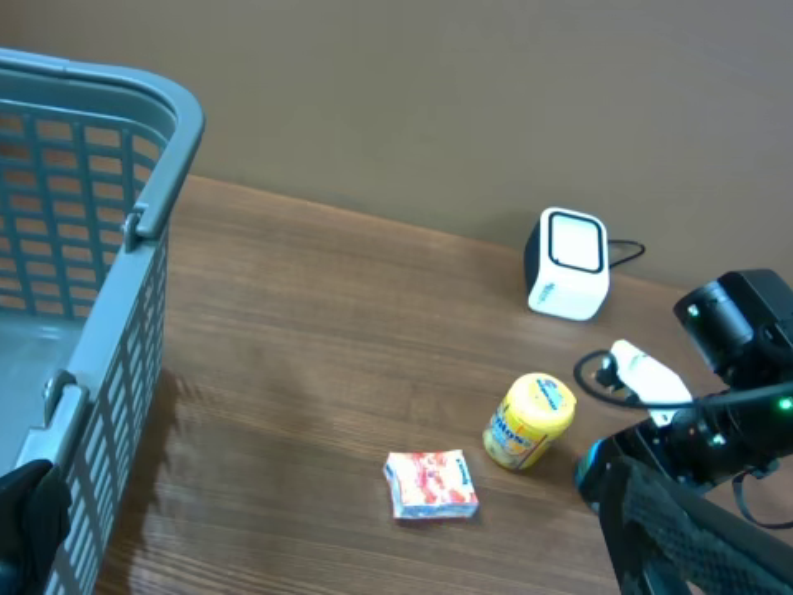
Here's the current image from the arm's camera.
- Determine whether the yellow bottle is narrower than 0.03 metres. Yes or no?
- no
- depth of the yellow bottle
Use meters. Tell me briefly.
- Measured from the camera, the yellow bottle is 0.465 metres away.
